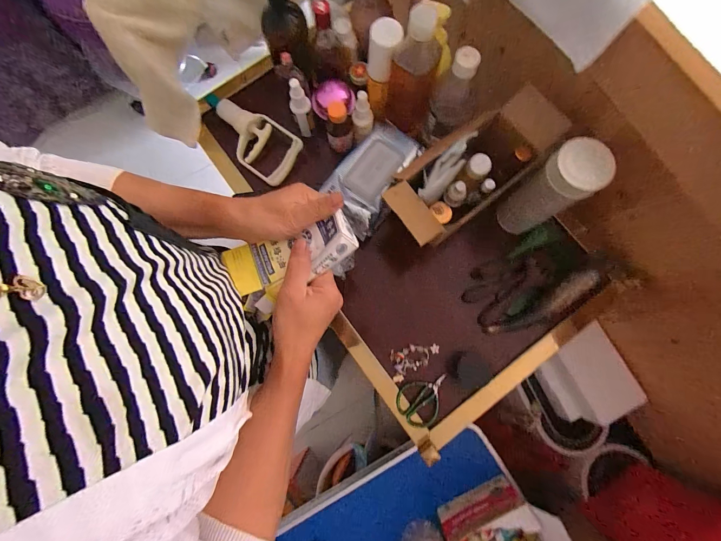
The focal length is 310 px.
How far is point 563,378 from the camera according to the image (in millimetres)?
707

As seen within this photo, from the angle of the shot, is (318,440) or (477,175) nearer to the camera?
(477,175)

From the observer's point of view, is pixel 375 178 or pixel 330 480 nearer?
pixel 375 178

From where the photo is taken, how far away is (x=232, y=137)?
583mm

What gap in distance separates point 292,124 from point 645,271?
2.259ft

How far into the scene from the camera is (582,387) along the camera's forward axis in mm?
679

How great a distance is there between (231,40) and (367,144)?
0.333 meters

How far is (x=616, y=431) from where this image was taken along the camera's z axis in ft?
2.538

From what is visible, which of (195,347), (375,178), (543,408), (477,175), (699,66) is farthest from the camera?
(543,408)

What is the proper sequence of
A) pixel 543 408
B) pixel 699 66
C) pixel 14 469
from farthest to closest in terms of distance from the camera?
pixel 543 408 > pixel 699 66 > pixel 14 469

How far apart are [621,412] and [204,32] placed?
107.1 cm

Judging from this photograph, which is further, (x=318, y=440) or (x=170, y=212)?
(x=318, y=440)

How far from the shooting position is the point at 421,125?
0.530 metres

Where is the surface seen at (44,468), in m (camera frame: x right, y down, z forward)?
(-0.124, 0.078, 0.122)

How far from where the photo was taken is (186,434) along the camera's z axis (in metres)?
0.172

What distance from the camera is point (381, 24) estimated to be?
414 millimetres

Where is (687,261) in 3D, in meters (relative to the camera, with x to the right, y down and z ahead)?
(0.475, -0.014, 0.450)

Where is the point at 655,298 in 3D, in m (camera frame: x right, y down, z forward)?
(0.482, 0.046, 0.507)

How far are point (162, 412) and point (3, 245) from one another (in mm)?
114

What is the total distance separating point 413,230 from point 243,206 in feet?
0.713

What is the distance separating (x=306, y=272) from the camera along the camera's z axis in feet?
1.041

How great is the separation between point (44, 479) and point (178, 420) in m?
0.056

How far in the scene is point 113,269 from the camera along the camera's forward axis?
0.190 meters
